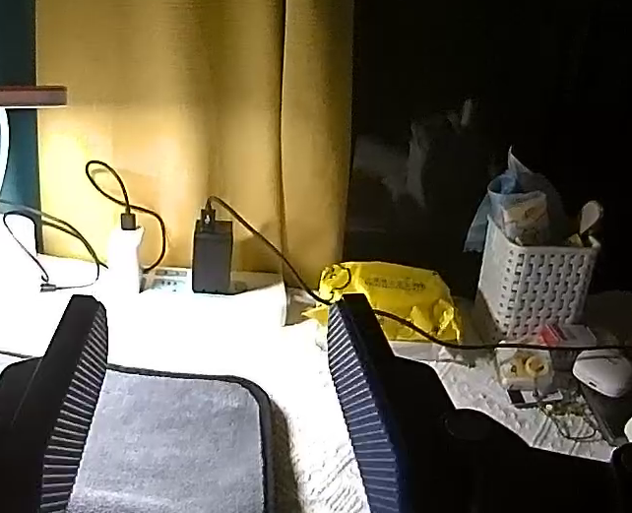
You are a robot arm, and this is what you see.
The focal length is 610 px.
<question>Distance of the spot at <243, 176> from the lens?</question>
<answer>Maybe 24.2 inches.</answer>
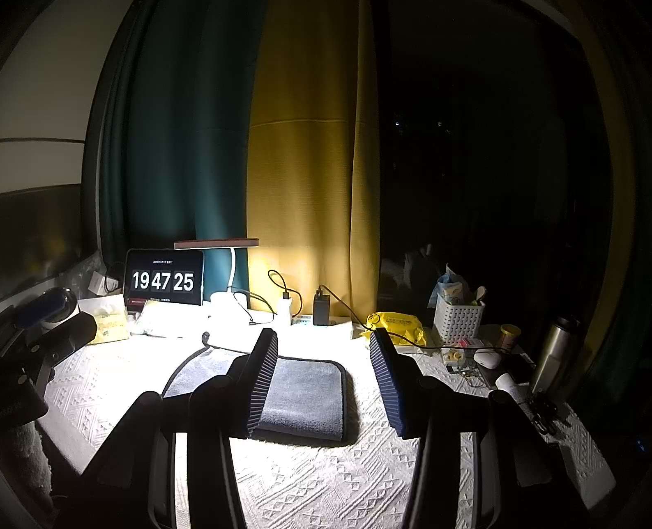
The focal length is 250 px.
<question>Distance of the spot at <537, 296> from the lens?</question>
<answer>Maybe 20.8 inches.</answer>
